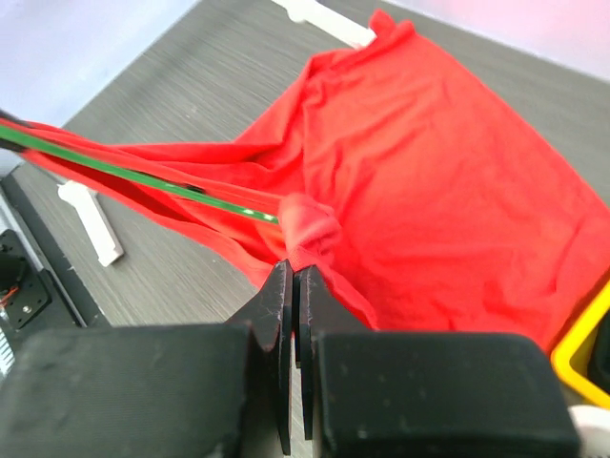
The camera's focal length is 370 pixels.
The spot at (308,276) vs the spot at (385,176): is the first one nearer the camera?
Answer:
Yes
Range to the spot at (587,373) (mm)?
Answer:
340 mm
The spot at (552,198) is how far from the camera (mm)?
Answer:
439 mm
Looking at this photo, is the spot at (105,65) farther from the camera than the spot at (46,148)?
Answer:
Yes
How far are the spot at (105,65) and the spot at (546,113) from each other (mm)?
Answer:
864 mm
